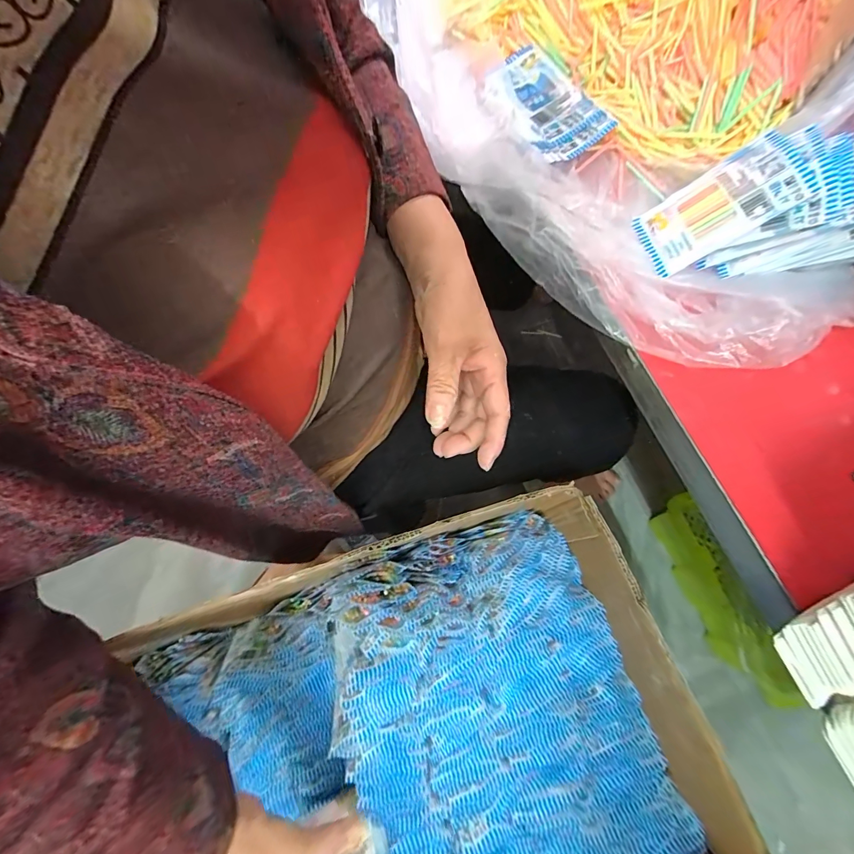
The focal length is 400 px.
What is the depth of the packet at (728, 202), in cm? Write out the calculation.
Edges: (641, 246), (825, 137)
True size: about 16.3 cm
Size in pixels = sqrt((825 - 641)^2 + (246 - 137)^2) = 214 px
Depth = focal length * true size / size in pixels = 400 * 16.3 / 214 = 30.5 cm
